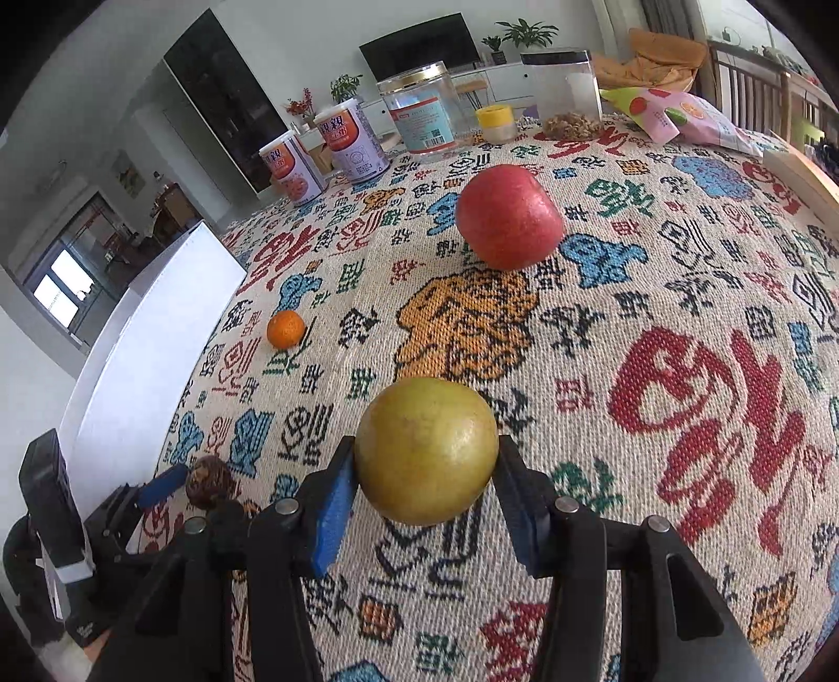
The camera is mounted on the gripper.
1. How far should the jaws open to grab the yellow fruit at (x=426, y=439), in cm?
That'd be about 4.6 centimetres.
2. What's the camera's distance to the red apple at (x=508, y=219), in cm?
It's 15.7 centimetres away.
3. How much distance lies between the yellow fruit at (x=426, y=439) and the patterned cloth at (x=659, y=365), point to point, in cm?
They're about 12.3 centimetres apart.
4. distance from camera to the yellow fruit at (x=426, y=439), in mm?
Estimated at 92 millimetres.
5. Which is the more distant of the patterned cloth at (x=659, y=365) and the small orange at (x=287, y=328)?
The small orange, I'd say.
